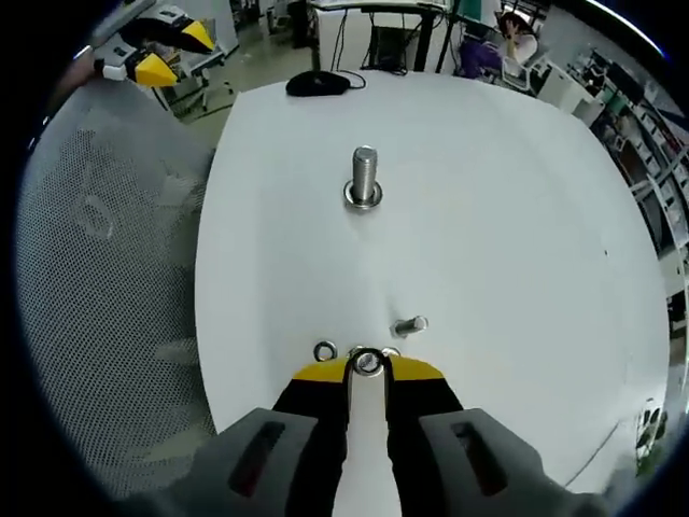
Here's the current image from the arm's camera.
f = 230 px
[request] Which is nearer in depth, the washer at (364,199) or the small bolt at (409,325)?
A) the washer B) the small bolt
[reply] B
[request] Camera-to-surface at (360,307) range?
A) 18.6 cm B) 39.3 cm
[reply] A
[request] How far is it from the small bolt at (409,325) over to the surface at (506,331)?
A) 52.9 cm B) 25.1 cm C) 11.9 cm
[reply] C
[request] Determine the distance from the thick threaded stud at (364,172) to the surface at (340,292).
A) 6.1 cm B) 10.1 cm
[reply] B
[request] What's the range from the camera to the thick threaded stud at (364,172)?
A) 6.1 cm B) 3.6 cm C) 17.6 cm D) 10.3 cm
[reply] C
